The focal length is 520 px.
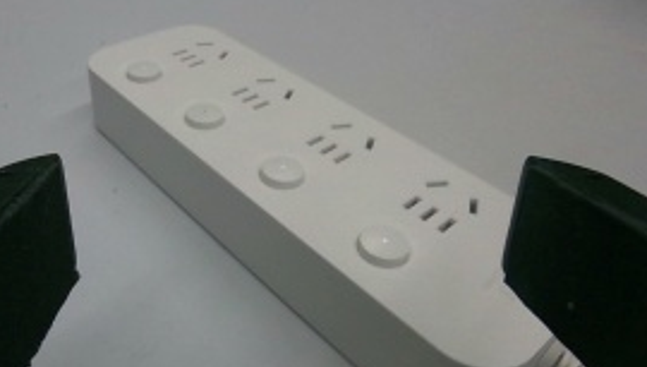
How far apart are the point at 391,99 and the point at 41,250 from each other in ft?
0.731

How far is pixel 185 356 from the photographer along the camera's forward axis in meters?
0.149

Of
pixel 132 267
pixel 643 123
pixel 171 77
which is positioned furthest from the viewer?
pixel 643 123

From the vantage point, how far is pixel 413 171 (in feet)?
0.596

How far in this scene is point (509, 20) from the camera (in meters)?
0.384

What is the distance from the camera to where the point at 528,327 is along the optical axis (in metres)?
0.137

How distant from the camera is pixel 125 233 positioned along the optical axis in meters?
0.183

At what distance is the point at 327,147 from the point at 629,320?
121 mm

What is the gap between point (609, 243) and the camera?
0.081 metres

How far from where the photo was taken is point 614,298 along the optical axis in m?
0.080

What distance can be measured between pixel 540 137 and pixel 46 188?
0.776 ft

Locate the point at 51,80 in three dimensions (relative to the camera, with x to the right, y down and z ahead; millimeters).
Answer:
(-144, -55, 261)

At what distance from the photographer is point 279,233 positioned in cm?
15.7

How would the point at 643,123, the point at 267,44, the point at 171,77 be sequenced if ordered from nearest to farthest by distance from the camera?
the point at 171,77 < the point at 643,123 < the point at 267,44

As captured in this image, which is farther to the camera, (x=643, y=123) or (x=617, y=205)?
(x=643, y=123)

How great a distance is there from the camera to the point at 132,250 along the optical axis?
177mm

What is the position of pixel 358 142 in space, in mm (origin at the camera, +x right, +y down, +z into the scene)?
(12, -14, 191)

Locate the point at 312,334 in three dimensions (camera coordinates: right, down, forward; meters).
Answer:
(-0.004, 0.047, 0.160)

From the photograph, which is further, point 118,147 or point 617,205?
point 118,147

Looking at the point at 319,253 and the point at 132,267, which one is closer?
the point at 319,253

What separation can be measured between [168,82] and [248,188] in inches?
2.87

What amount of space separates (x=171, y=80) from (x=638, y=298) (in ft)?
0.593

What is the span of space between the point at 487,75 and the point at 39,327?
28.6cm
